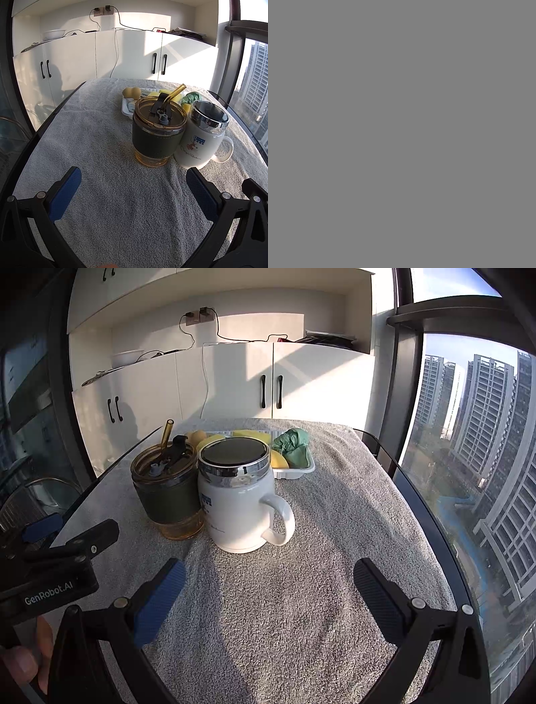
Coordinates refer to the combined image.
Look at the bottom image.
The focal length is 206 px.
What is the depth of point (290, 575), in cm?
22.3
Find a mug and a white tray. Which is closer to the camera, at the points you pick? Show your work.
Mug: at (239, 503), depth: about 19.9 cm
White tray: at (295, 472), depth: about 34.1 cm
Comparison: 19.9 < 34.1
Closer to the camera: mug
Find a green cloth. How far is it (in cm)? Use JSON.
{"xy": [293, 447], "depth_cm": 39.3}
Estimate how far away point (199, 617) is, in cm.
18.0
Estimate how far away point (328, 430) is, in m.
0.602
